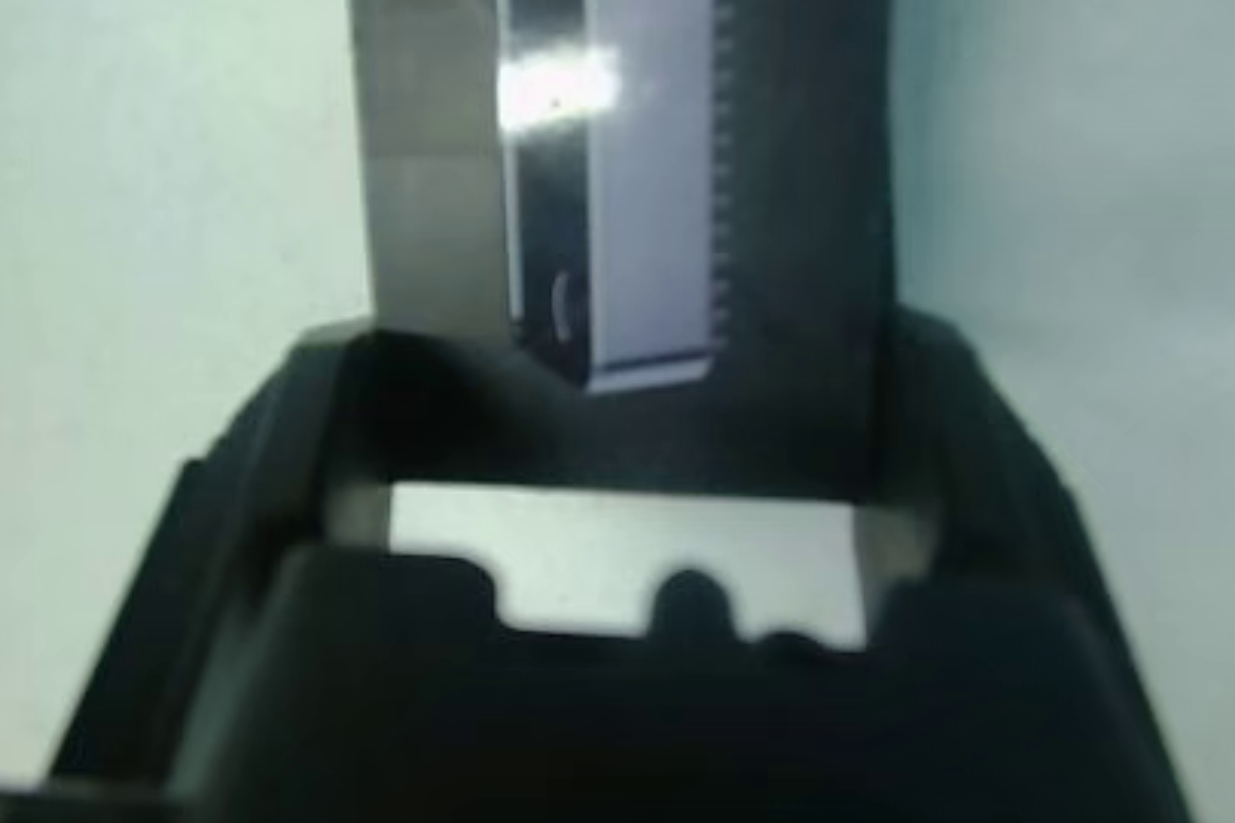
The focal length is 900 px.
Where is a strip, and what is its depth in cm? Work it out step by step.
Pixel: (626, 4)
Edges: (587, 28), (715, 28)
Apparent size = 715 - 587 = 128 px
Real size: about 1.4 cm
Distance = focal length * real size / apparent size = 900 * 1.4 / 128 = 9.8 cm
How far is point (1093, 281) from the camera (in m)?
0.131
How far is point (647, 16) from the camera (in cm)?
9.7
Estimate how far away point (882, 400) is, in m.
0.099
